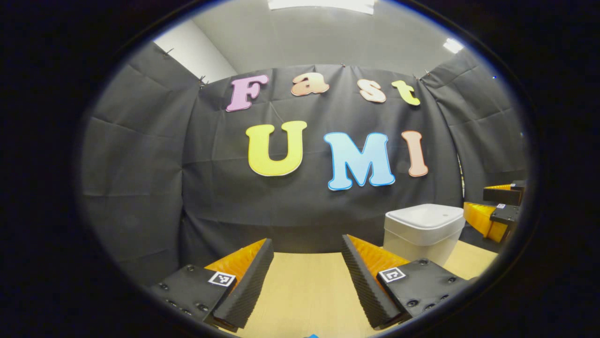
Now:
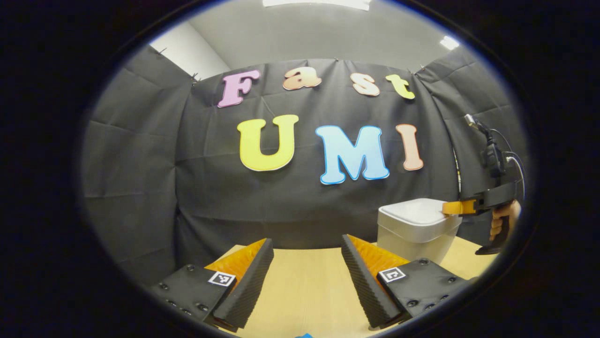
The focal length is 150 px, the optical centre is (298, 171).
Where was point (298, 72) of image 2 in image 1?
[306, 78]
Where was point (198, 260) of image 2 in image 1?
[201, 262]
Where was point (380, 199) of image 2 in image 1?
[386, 204]
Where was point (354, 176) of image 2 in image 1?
[361, 182]
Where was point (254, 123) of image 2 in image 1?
[263, 129]
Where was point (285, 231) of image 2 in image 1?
[291, 236]
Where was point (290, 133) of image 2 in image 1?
[299, 139]
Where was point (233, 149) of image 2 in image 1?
[242, 154]
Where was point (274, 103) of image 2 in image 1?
[282, 108]
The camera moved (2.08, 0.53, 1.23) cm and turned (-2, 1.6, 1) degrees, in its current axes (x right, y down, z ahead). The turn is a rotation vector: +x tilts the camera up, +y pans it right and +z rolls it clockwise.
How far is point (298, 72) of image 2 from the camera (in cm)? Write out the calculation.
Same point in image 1: (306, 78)
Lens distortion: too large to triangulate
Estimated depth ≈ 88.0 cm
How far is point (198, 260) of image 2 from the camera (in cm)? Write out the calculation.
Same point in image 1: (201, 262)
Lens distortion: too large to triangulate
Estimated depth ≈ 71.2 cm
